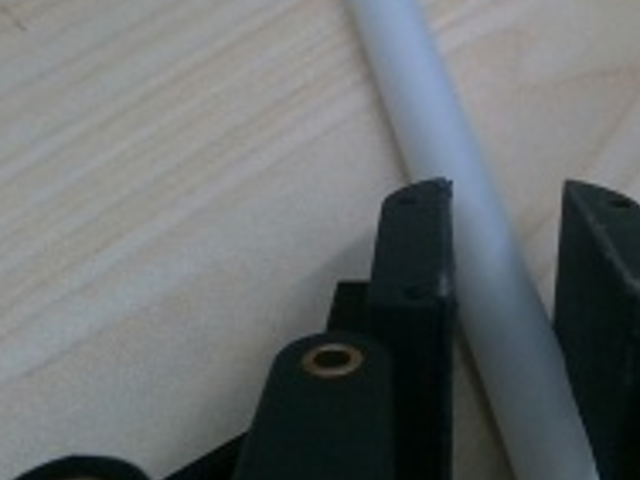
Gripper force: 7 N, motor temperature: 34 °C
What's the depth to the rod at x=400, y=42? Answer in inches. 5.1 in
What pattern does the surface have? It has a light wood grain with streaks running diagonally.
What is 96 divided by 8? 12
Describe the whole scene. A smooth, pale grey rod lies diagonally across a light wooden surface. Two dark gripper jaws sit on either side of it near the bottom right. A dark linkage with a brass-coloured ring is visible to the left of the jaws.
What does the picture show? It shows a dark gripper with its jaws on either side of a pale grey rod on a light wooden surface.
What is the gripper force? 7 N
